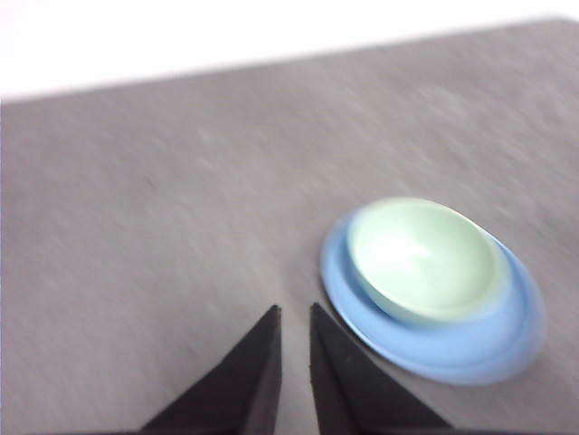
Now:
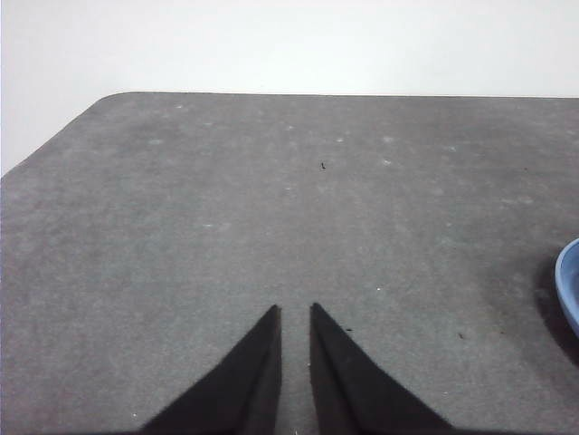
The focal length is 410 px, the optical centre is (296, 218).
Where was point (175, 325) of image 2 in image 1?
[49, 391]
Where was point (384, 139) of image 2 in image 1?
[200, 133]
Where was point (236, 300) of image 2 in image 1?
[95, 352]
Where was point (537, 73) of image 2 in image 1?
[327, 32]
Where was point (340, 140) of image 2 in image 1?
[162, 144]
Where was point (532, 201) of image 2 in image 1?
[319, 182]
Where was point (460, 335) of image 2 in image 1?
hidden
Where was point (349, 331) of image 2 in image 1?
[189, 349]
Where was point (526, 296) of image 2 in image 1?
[310, 277]
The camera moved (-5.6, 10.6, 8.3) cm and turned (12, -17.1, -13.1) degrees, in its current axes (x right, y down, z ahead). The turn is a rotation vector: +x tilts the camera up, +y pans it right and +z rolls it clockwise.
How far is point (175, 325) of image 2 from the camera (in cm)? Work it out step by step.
In image 1: (49, 391)
Lens distortion: small
With the camera's turn undone = (49, 391) rotated by (-12, 17.1, 13.1) degrees = (140, 422)
Parallax in y = 422 − 325 = 97 px
Pixels from centre = 422 − 218 = 204 px
Depth = (focal length × move down − pixels from centre × move ahead) ÷ parallax = (410 × 10.6 − 204 × 8.3) ÷ 97 = (4346 − 1693.2) ÷ 97 = 2652.8 ÷ 97 = 27.3 cm
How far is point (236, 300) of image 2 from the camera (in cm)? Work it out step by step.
In image 1: (95, 352)
Lens distortion: small
With the camera's turn undone = (95, 352) rotated by (-12, 17.1, 13.1) degrees = (188, 398)
Parallax in y = 398 − 300 = 98 px
Pixels from centre = 398 − 218 = 180 px
Depth = (focal length × move down − pixels from centre × move ahead) ÷ parallax = (410 × 10.6 − 180 × 8.3) ÷ 98 = (4346 − 1494) ÷ 98 = 2852 ÷ 98 = 29.1 cm
